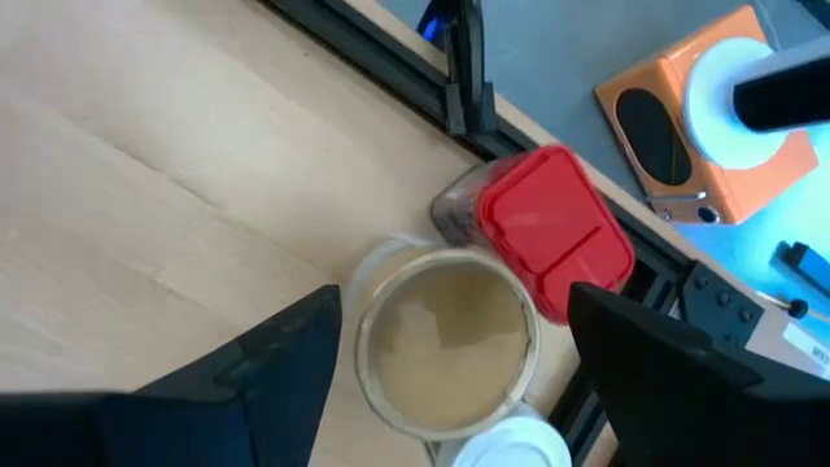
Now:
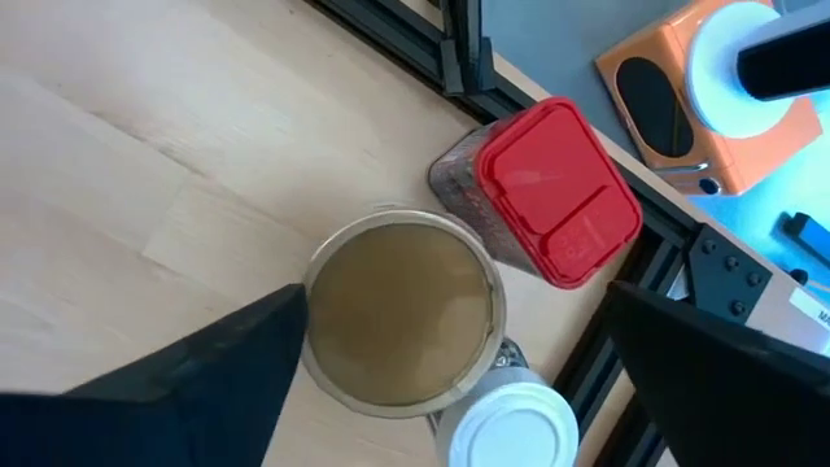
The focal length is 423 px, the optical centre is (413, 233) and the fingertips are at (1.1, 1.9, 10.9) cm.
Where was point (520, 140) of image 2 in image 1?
[519, 184]
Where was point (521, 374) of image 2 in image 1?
[518, 408]
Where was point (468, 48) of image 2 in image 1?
[472, 92]
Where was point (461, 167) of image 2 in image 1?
[462, 206]
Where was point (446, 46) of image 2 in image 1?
[451, 90]
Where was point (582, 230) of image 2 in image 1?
[577, 269]
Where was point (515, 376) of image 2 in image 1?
[512, 410]
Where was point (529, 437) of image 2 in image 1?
out of view
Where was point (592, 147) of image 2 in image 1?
[586, 190]
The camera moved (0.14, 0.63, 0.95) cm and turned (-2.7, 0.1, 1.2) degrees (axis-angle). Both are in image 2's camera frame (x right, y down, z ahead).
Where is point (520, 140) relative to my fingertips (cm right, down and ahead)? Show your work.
Same point in image 1: (519, 184)
Lens distortion: small
Corrected for the turn = (519, 184) rotated by (2.7, -0.1, -1.2) degrees = (518, 161)
Shift in y = 161 - 140 = 21 px
Pixels from centre = 161 - 233 = -72 px
Depth = (focal length × move down - pixels from centre × move ahead) / shift = (423 × 0.63 - (-72) × 0.95) / 21 = (266.49 - (-68.4)) / 21 = 334.89 / 21 = 15.9 cm
Right of the camera = (x - centre x) × depth / focal length = (520 - 413) × 15.9 / 423 = 4.0 cm
Down from the camera = (y - centre y) × depth / focal length = (140 - 233) × 15.9 / 423 = -3.5 cm
Offset = (right, down, depth) - fingertips = (4.0, -3.5, 15.9) - (1.1, 1.9, 10.9) = (2.9, -5.4, 5.0) cm
Between the fingers? no
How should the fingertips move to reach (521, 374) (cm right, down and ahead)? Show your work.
Same point in image 1: (518, 408)
Lens distortion: small
Corrected for the turn = (518, 408) rotated by (2.7, -0.1, -1.2) degrees = (519, 383)
Shift in y = 383 - 374 = 9 px, too small to triangulate
Depth by eye ≈ 13.8 cm
Right of the camera = (x - centre x) × depth / focal length = (521 - 413) × 13.8 / 423 = 3.5 cm
Down from the camera = (y - centre y) × depth / focal length = (374 - 233) × 13.8 / 423 = 4.6 cm
Offset = (right, down, depth) - fingertips = (3.5, 4.6, 13.8) - (1.1, 1.9, 10.9) = (2.4, 2.7, 2.9) cm
Between the fingers? no
